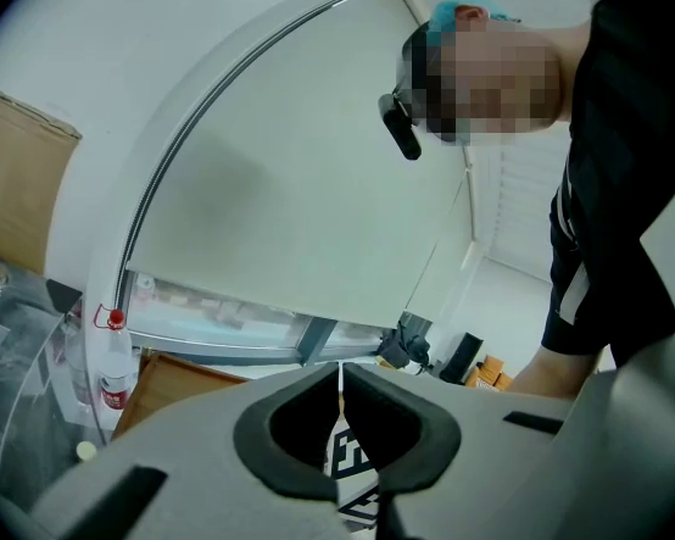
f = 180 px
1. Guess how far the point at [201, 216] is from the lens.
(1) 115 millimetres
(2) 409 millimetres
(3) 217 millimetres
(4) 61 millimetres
(2)
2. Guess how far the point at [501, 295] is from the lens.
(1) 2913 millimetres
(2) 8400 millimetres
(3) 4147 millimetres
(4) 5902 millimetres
(1)
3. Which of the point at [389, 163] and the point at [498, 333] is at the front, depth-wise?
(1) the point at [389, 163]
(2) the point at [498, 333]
(1)
